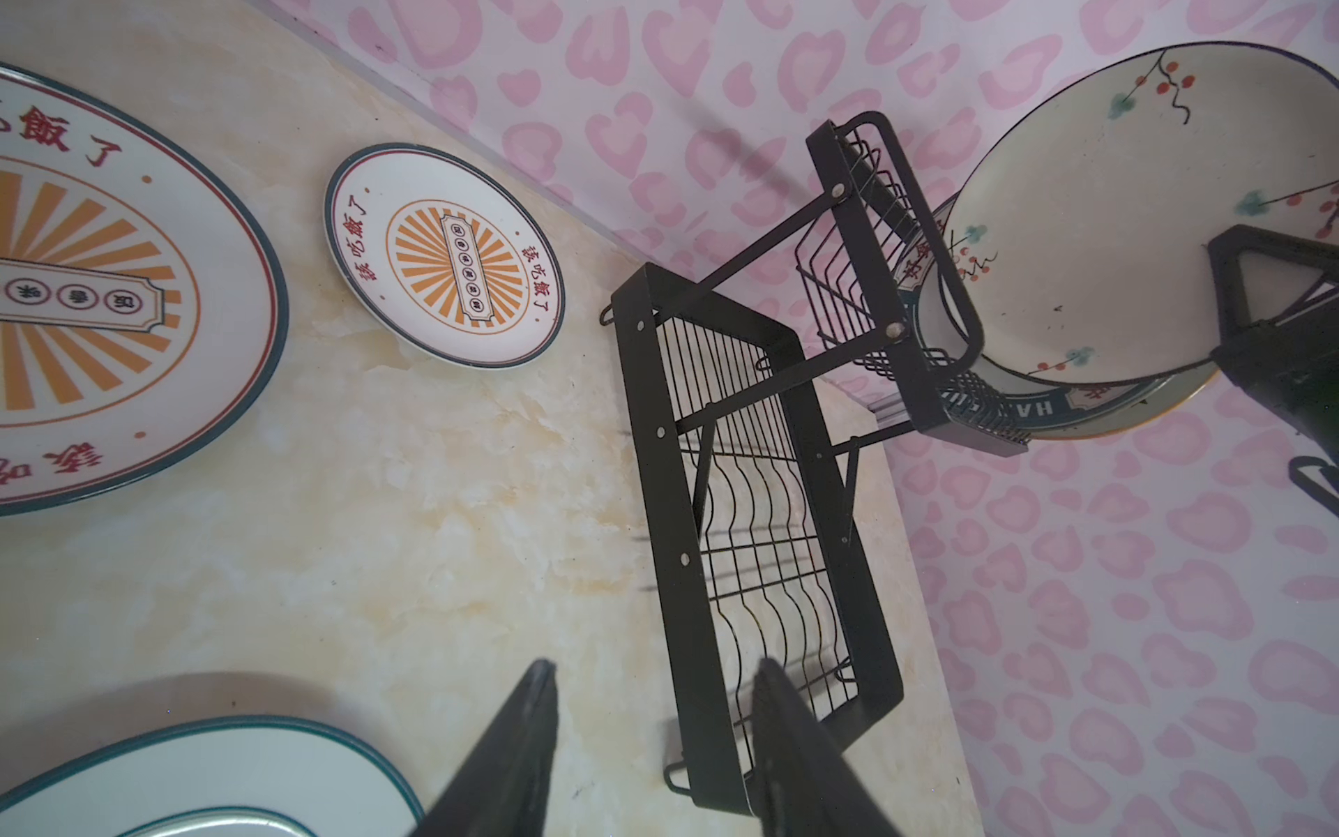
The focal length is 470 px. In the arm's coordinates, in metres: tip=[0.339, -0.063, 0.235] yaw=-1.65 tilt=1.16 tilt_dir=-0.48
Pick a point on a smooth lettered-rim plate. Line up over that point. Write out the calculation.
Smooth lettered-rim plate: pixel (443, 254)
Spot straight below the gripper: (351, 708)
Gap right in the picture ~ -0.021 m, ignoring height (the point only appears right of the landing spot because of the viewpoint)
Gap up in the picture ~ 0.284 m
Picture right, in the arm's axes = (cos(yaw), sin(yaw)) = (cos(-1.65), sin(-1.65)) = (-0.079, -0.997)
Picture up, in the arm's axes = (-sin(yaw), cos(yaw)) = (0.997, -0.079)
Move = gap right * picture right + gap up * picture up = -0.021 * (-0.079, -0.997) + 0.284 * (0.997, -0.079) = (0.285, -0.001) m
Goal = tip + move = (0.339, -0.063) + (0.285, -0.001) = (0.624, -0.064) m
Distance to move = sqrt(0.285**2 + (-0.001)**2) = 0.285 m
Lined up already (within 0.02 m)? 0.285 >= 0.02, so no
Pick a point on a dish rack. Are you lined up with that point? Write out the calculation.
Dish rack: pixel (764, 585)
Spot straight below the gripper: (351, 708)
Gap right in the picture ~ 0.344 m
Gap up in the picture ~ 0.102 m
Picture right, in the arm's axes = (cos(yaw), sin(yaw)) = (cos(-1.65), sin(-1.65)) = (-0.079, -0.997)
Picture up, in the arm's axes = (-sin(yaw), cos(yaw)) = (0.997, -0.079)
Move = gap right * picture right + gap up * picture up = 0.344 * (-0.079, -0.997) + 0.102 * (0.997, -0.079) = (0.075, -0.351) m
Goal = tip + move = (0.339, -0.063) + (0.075, -0.351) = (0.414, -0.414) m
Distance to move = sqrt(0.075**2 + (-0.351)**2) = 0.359 m
Lined up (within 0.02 m)? 0.359 >= 0.02, so no
